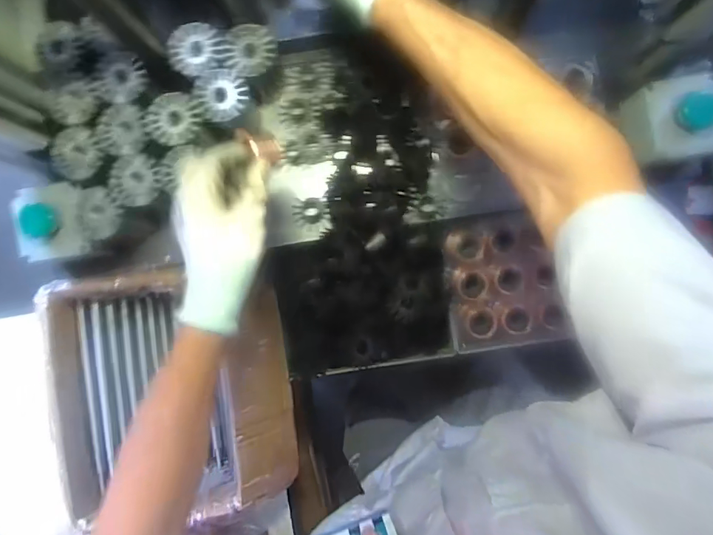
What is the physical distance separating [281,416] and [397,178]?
320mm

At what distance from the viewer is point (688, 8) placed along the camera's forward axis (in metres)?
0.418

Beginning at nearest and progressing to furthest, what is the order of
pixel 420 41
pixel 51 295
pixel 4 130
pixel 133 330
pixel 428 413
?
pixel 420 41, pixel 4 130, pixel 51 295, pixel 133 330, pixel 428 413

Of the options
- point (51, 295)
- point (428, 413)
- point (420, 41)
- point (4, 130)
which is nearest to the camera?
point (420, 41)

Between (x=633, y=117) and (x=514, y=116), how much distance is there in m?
0.269

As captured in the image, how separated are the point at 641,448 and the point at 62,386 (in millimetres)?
592

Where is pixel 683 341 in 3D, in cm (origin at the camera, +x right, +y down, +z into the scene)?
(16.2, 3.7, 23.7)

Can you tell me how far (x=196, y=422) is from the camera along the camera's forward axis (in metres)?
0.388

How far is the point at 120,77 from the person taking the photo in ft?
1.607

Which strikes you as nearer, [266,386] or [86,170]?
[86,170]

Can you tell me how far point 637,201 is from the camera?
10.86 inches

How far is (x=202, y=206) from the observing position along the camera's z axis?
38.2 centimetres

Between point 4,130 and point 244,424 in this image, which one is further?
point 244,424

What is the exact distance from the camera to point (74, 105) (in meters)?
0.498

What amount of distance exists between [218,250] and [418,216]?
0.852ft

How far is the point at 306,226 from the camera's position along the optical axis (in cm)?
56.4

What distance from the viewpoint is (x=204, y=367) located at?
388 mm

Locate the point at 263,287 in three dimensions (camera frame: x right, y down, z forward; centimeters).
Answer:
(-11.1, 2.3, 56.9)

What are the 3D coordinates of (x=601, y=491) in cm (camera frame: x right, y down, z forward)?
(12.0, 11.0, 23.5)

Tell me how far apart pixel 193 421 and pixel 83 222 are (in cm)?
25.5

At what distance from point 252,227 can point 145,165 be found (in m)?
0.175

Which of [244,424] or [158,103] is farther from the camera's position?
[244,424]

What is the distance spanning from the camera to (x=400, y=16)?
0.375 m
